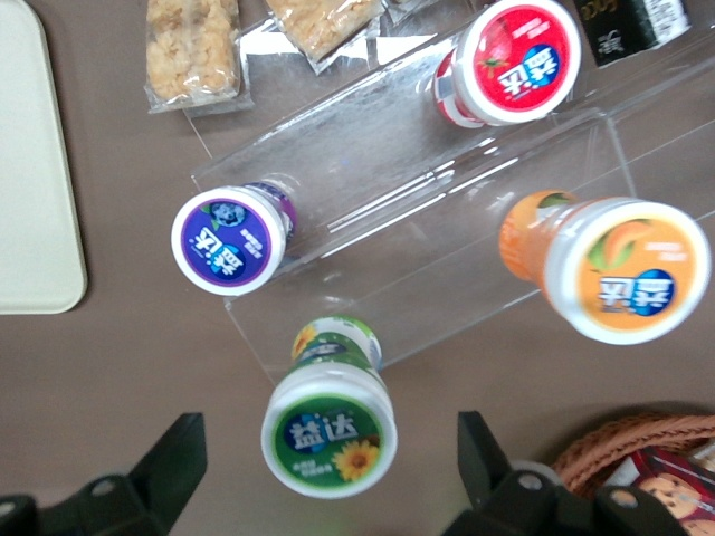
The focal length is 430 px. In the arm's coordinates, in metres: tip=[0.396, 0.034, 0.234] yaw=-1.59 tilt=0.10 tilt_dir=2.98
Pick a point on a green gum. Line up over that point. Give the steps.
Green gum: at (329, 429)
Where the gripper would land: (337, 399)
Gap right in the picture: about -0.004 m
Gap up in the picture: about -0.013 m
Picture right, in the arm's axes = (cos(yaw), sin(yaw)) = (cos(-1.59), sin(-1.59)) = (-0.019, -1.000)
Picture up, in the arm's axes = (-sin(yaw), cos(yaw)) = (1.000, -0.019)
Move = gap right * picture right + gap up * picture up = -0.004 * (-0.019, -1.000) + (-0.013) * (1.000, -0.019) = (-0.013, 0.004) m
Goal = tip + move = (0.396, 0.034) + (-0.013, 0.004) = (0.383, 0.038) m
Distance to move = sqrt((-0.013)^2 + 0.004^2) = 0.014 m
Lined up to begin with (within 0.02 m)? 0.014 < 0.02, so yes
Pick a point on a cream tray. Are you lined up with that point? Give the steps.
Cream tray: at (34, 166)
Where the gripper would land: (337, 399)
Gap right in the picture: about -0.276 m
Gap up in the picture: about 0.097 m
Picture right, in the arm's axes = (cos(yaw), sin(yaw)) = (cos(-1.59), sin(-1.59)) = (-0.019, -1.000)
Picture up, in the arm's axes = (-sin(yaw), cos(yaw)) = (1.000, -0.019)
Move = gap right * picture right + gap up * picture up = -0.276 * (-0.019, -1.000) + 0.097 * (1.000, -0.019) = (0.102, 0.274) m
Goal = tip + move = (0.396, 0.034) + (0.102, 0.274) = (0.498, 0.308) m
Distance to move = sqrt(0.102^2 + 0.274^2) = 0.292 m
Lined up (within 0.02 m)? 0.292 >= 0.02, so no
